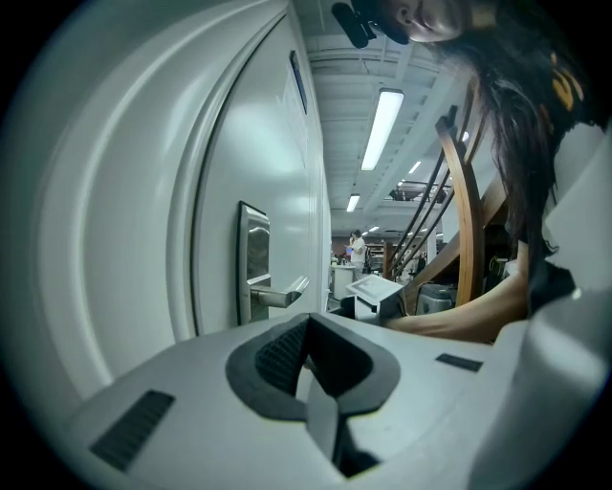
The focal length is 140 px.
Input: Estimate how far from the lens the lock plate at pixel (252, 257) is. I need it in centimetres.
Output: The range from the camera to the lock plate at pixel (252, 257) is 18.5 centimetres.
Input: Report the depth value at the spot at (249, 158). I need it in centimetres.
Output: The spot at (249, 158) appears at a camera distance of 18.1 centimetres.
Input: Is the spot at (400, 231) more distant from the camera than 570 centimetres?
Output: Nope.
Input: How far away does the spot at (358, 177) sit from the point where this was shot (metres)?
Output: In this image, the depth of the spot at (358, 177) is roughly 2.604 metres.
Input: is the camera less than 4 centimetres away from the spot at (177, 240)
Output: Nope.
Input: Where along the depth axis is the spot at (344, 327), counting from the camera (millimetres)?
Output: From the lens, the spot at (344, 327) is about 82 millimetres away.
